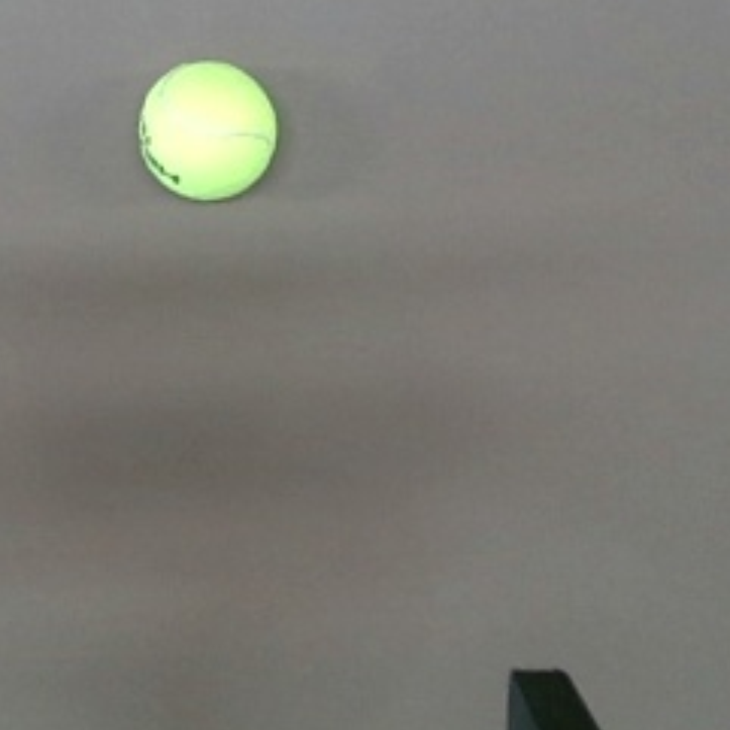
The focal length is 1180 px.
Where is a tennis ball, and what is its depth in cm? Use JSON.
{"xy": [207, 113], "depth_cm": 53.3}
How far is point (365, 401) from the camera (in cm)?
62.1
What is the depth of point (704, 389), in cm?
61.9
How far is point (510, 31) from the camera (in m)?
0.58
